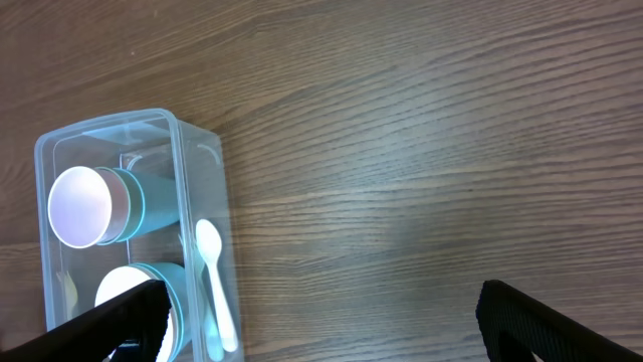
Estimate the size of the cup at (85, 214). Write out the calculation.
Real size: about 7.2 cm
Edges: (80, 247), (94, 170)
Apparent size = sqrt((94 - 80)^2 + (247 - 170)^2) = 78 px
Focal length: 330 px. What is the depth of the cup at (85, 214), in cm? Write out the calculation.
Depth = focal length * real size / apparent size = 330 * 7.2 / 78 = 30.5 cm
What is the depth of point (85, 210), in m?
0.297
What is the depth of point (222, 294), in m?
0.383
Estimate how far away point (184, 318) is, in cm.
34.3
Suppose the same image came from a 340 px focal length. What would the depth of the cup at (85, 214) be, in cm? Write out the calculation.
Depth = focal length * real size / apparent size = 340 * 7.2 / 78 = 31.4 cm
